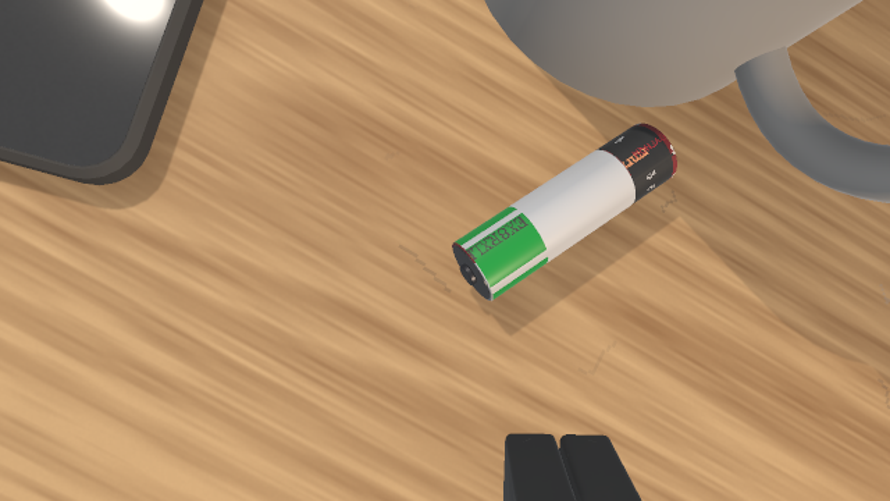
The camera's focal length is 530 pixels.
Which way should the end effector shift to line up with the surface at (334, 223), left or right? left
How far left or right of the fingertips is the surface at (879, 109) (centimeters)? right: 9.0
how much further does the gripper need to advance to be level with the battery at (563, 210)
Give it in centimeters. 1.3
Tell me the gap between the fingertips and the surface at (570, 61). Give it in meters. 0.086
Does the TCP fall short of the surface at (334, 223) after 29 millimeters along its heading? No.
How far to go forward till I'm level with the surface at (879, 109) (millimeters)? 52
